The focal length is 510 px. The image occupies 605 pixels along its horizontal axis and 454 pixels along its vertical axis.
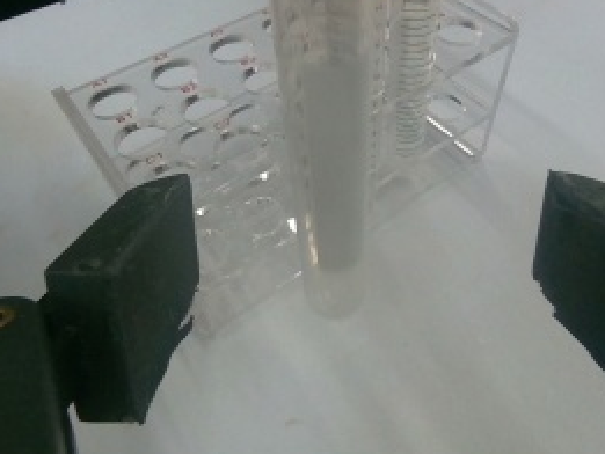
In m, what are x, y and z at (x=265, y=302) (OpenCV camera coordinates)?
(-0.014, 0.030, 0.204)

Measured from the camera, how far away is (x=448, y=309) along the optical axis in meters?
0.20

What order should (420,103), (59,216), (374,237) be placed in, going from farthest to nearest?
(59,216)
(374,237)
(420,103)

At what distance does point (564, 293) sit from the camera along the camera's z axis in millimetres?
93

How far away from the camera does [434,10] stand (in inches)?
6.28

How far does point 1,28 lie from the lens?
0.34 metres

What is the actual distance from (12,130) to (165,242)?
0.779ft

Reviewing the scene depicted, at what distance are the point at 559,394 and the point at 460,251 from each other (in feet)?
0.21

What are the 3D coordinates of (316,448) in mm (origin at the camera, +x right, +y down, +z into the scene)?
(5, 74, 171)

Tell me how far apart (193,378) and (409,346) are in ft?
0.26

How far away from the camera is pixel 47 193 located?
0.25 meters

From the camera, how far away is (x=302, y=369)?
18.7cm

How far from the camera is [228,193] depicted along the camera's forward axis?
6.21 inches

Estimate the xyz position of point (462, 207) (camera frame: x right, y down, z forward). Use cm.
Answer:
(7.2, -0.9, 22.3)

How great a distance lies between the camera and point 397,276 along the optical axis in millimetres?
206

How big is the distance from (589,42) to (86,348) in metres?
0.32

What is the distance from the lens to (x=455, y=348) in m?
0.19

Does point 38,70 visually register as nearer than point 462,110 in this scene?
No

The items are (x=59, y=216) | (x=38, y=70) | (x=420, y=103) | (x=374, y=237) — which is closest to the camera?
(x=420, y=103)

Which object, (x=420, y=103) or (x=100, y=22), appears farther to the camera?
(x=100, y=22)

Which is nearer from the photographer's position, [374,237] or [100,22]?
[374,237]

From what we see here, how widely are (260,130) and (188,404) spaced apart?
10.0 cm
